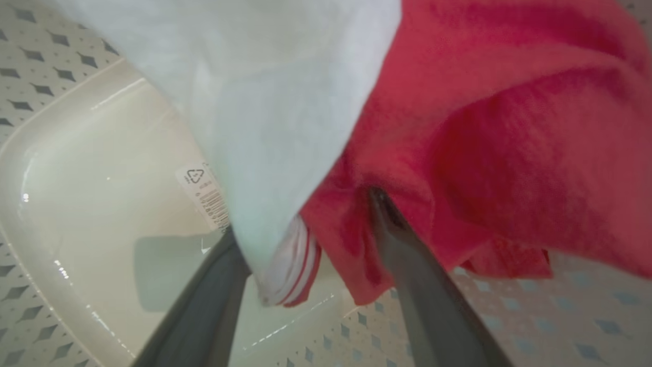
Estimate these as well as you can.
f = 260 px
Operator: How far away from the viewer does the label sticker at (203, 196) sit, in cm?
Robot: About 15.2 cm.
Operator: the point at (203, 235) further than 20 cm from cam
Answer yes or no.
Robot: No.
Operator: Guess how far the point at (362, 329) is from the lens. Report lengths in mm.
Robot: Close to 146 mm.
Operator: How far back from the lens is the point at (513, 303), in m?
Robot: The point at (513, 303) sits about 0.108 m away.
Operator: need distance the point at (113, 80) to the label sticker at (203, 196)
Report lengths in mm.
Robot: My estimate is 78 mm.
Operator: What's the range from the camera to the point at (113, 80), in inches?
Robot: I'd say 5.2 in.
